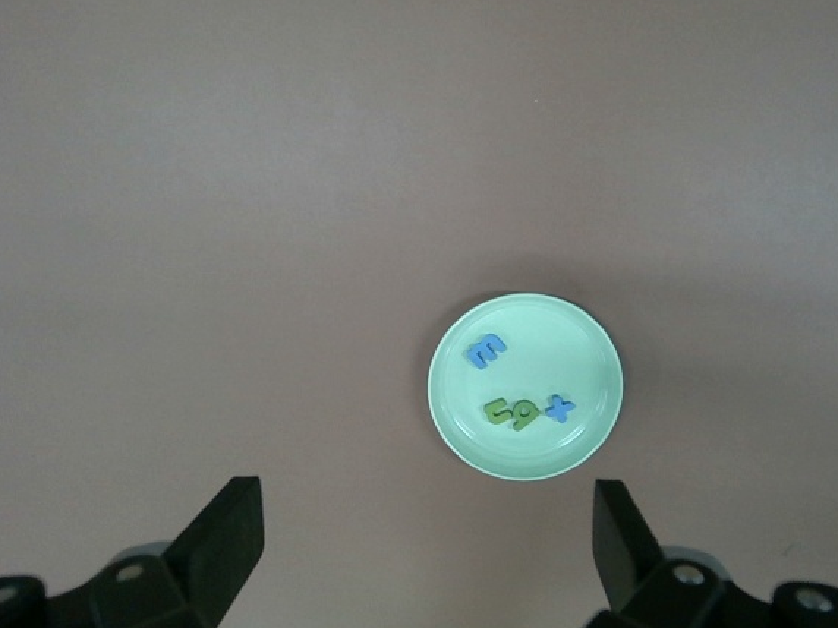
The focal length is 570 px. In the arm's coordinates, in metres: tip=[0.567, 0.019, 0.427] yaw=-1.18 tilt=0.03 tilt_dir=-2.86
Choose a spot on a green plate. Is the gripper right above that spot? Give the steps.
Green plate: at (525, 371)
Spot straight below the gripper: (455, 308)
Offset right in the image ~ 0.073 m
Offset up in the image ~ -0.068 m
Image right, in the arm's axes = (cos(yaw), sin(yaw)) = (cos(-1.18), sin(-1.18)) = (0.381, -0.925)
Image up, in the arm's axes = (-sin(yaw), cos(yaw)) = (0.925, 0.381)
Move = offset right * image right + offset up * image up = 0.073 * (0.381, -0.925) + (-0.068) * (0.925, 0.381) = (-0.035, -0.093) m
New position = tip + move = (0.567, 0.019) + (-0.035, -0.093) = (0.532, -0.074) m
Length of the move = sqrt((-0.035)**2 + (-0.093)**2) = 0.099 m
Lined up (within 0.02 m)? 0.099 >= 0.02, so no
